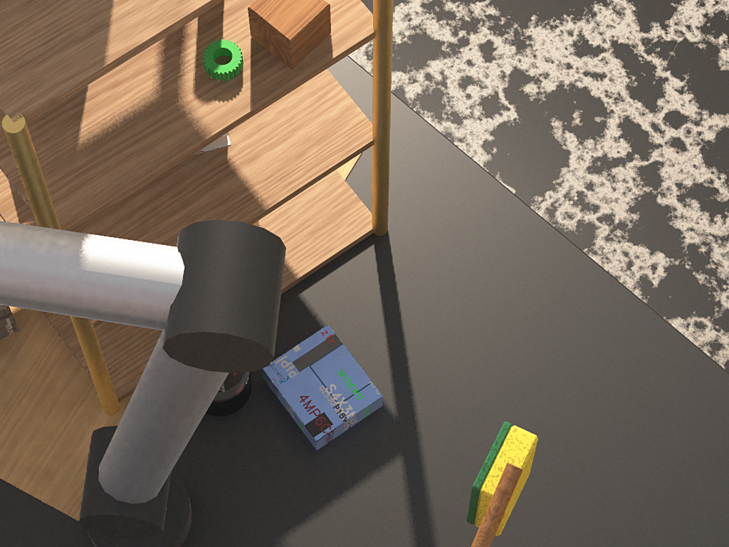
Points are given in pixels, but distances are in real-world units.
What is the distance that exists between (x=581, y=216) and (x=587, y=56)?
260 mm

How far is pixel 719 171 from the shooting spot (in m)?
2.92

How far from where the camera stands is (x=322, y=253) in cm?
196.0

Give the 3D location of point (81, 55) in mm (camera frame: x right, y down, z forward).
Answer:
(-195, -151, 1400)

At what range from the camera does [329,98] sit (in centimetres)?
181.4

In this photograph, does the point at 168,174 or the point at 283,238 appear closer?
the point at 168,174

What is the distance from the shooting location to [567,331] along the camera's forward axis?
1941mm

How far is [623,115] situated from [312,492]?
48.66 inches

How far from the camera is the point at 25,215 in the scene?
1.77 metres

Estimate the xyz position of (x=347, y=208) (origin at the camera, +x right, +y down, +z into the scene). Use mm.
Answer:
(-17, -64, 1979)

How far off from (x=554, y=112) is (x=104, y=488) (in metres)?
1.39

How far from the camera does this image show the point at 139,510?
172.7 cm

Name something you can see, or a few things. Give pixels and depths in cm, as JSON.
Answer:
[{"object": "gear", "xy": [223, 69], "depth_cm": 159.6}, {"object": "cube", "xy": [290, 27], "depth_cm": 157.3}]

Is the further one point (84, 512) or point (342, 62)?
point (342, 62)

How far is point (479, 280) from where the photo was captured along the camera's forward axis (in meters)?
1.96

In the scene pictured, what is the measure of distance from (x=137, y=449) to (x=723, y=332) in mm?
1398

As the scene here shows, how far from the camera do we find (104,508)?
1724 millimetres

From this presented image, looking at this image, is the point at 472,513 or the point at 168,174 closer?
the point at 472,513
